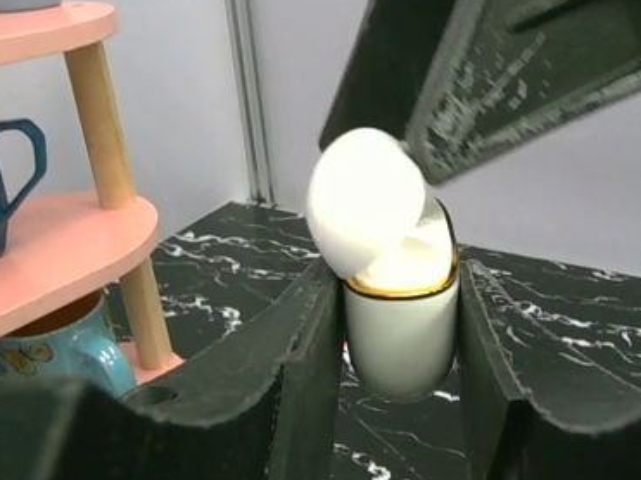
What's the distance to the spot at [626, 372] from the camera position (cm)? Roughly 62.3 centimetres from the viewpoint.
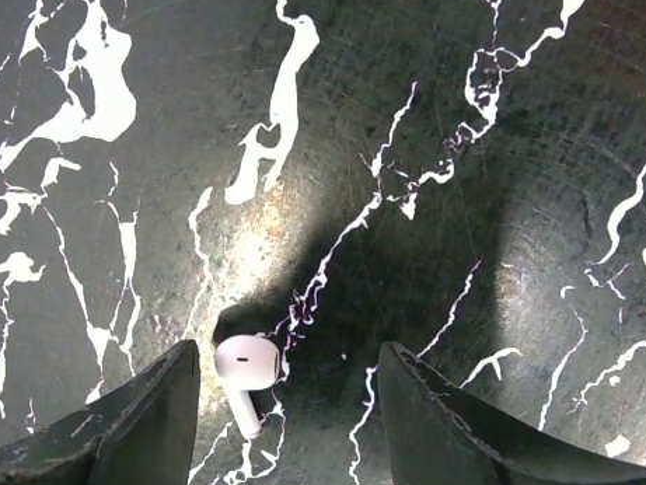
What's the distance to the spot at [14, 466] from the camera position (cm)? Roughly 6.6 centimetres from the viewpoint.
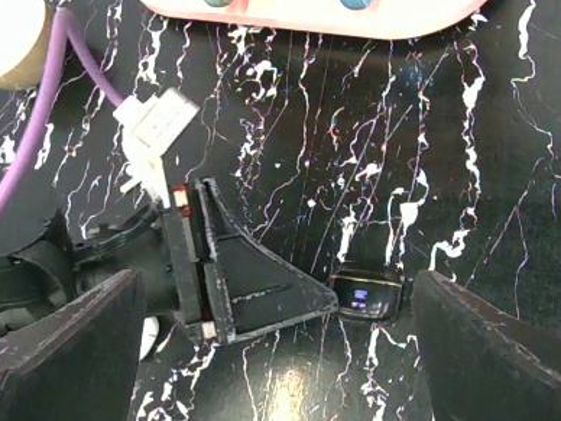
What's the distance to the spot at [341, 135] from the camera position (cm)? Roughly 47.8 centimetres from the viewpoint.
